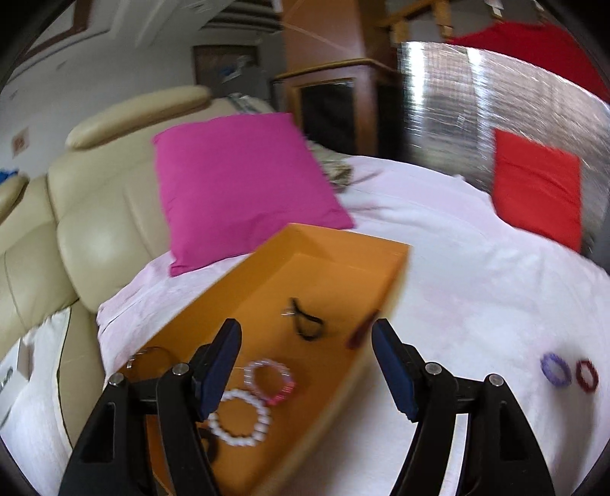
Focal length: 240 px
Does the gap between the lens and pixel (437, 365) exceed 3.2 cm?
yes
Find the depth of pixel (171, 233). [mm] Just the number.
403
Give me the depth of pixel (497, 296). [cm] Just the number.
26.6
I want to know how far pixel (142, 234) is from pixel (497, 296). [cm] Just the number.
69.0
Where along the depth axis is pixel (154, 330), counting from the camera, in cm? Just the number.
30.3
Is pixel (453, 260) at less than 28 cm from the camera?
no
